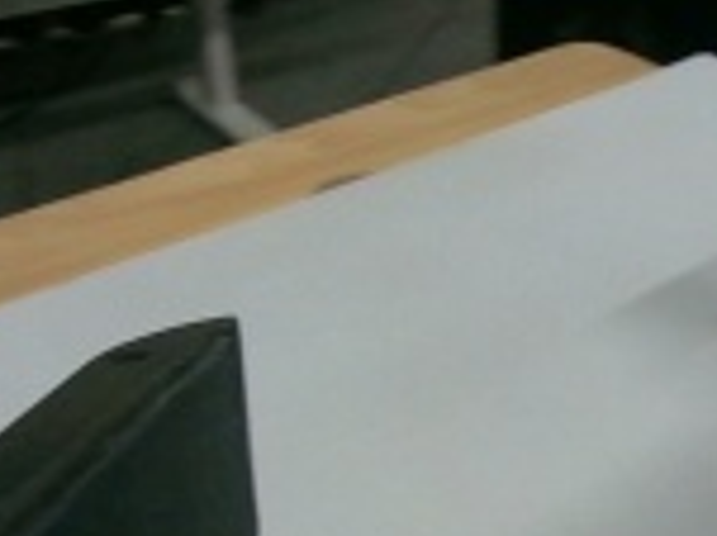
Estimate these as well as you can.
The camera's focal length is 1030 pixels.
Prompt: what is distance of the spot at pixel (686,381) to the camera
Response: approximately 14.3 inches

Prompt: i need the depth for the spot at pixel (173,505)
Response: approximately 3.3 inches

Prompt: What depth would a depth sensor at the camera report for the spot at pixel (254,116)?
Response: approximately 75.8 inches

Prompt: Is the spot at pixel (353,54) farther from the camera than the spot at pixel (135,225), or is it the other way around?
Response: the spot at pixel (353,54)

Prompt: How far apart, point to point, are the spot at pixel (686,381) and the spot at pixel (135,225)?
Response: approximately 10.6 inches

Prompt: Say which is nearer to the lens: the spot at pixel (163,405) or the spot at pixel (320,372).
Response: the spot at pixel (163,405)

